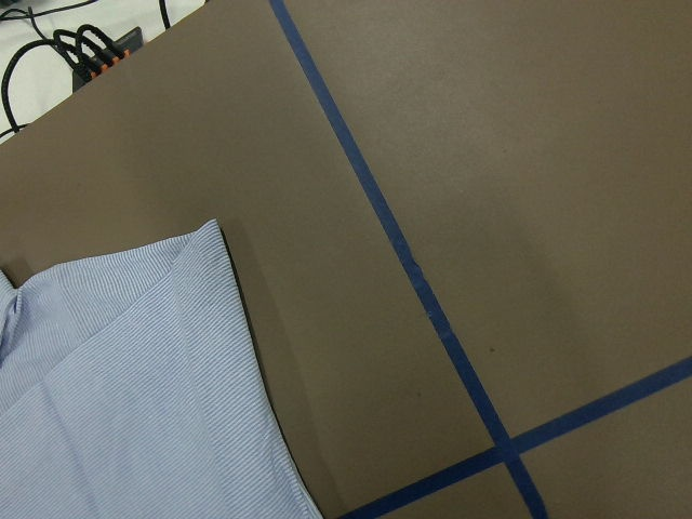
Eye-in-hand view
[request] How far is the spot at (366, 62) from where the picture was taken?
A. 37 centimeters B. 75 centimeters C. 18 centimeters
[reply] A
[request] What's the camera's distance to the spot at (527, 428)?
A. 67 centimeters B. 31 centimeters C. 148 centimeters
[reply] B
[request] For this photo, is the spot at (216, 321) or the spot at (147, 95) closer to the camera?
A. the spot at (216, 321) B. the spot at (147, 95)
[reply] A
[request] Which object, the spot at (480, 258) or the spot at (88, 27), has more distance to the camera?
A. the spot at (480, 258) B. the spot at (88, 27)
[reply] B
